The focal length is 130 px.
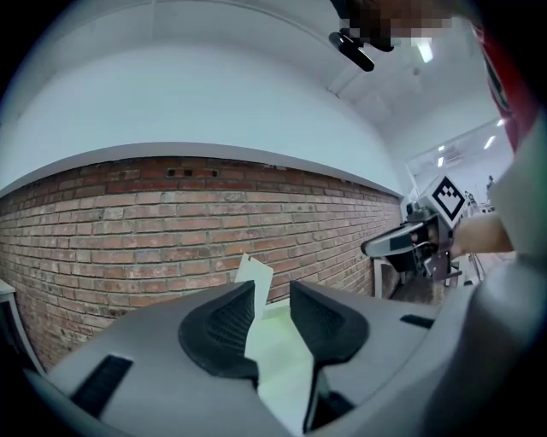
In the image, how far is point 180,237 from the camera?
44.6cm

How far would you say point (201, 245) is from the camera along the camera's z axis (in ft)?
1.565

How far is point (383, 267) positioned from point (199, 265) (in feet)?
4.642

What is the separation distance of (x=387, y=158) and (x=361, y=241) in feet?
6.192

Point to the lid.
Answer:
(255,276)

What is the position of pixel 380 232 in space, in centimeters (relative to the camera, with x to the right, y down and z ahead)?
(120.4, 14.7, 119.6)

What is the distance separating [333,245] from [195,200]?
2.734 ft

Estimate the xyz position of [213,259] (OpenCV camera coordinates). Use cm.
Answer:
(-24.4, 16.2, 48.7)

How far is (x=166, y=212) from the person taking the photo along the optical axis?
17.18 inches

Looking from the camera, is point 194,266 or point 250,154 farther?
point 250,154

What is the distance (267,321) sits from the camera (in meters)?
0.395

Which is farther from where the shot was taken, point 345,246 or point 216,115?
point 345,246

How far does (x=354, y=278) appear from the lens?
848 mm

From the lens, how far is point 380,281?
926mm

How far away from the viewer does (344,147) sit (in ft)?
2.935

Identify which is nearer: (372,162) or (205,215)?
(205,215)

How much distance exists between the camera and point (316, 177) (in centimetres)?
85.4

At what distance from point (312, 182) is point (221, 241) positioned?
66.4cm
